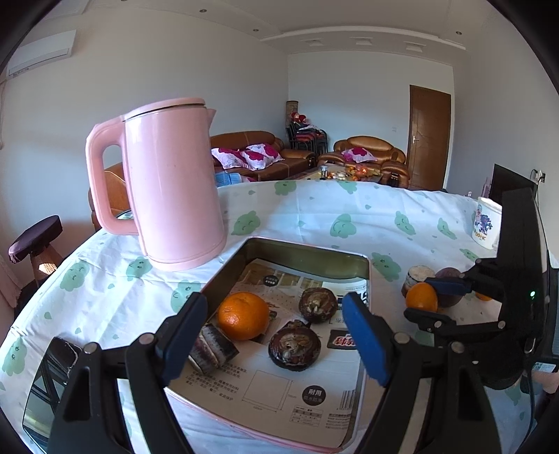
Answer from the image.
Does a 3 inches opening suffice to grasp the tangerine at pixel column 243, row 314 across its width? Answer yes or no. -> yes
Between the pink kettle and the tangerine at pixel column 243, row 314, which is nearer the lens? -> The tangerine is closer.
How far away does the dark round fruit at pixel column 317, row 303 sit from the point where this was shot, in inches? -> I'd estimate 7.5 inches.
